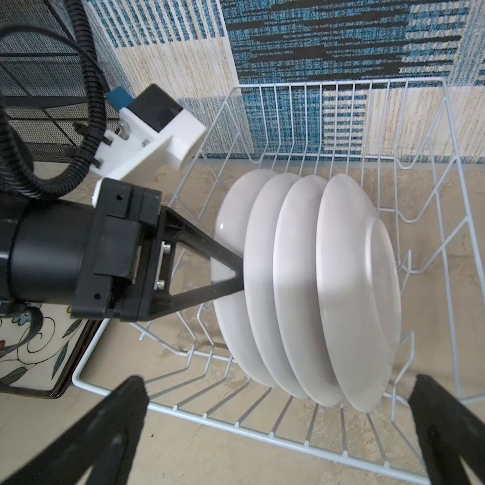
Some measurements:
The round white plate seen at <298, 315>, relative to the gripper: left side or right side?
Right
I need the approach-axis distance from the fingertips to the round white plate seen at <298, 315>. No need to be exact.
~9 cm
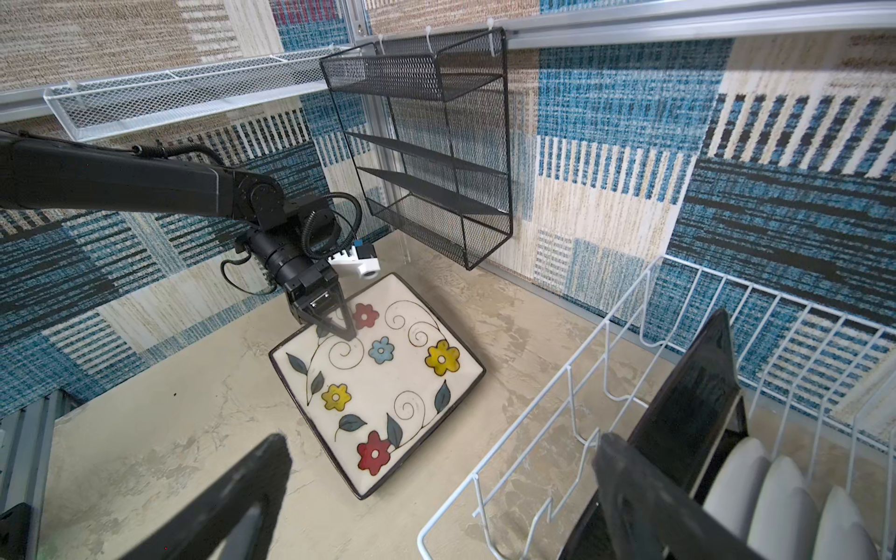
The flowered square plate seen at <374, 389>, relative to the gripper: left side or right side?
Left
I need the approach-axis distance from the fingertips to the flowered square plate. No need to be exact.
~26 cm
